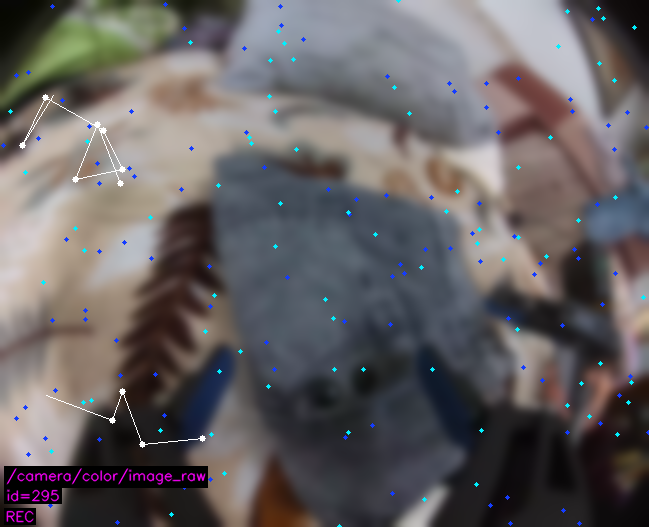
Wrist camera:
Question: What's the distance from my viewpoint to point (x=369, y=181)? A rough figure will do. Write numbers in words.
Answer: Eleven inches

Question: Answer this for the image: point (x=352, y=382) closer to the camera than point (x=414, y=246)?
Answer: Yes

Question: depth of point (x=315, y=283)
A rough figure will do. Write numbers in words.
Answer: Five inches

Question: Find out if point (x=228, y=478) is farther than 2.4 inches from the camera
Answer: Yes

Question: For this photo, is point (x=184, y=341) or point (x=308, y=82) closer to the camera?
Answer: Point (x=184, y=341)

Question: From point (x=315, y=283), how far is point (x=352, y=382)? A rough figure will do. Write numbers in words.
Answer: Two inches

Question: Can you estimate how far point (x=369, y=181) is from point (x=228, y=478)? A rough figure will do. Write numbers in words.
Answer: Thirteen inches

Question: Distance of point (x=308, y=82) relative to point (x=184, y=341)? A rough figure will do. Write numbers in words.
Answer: Seventeen inches

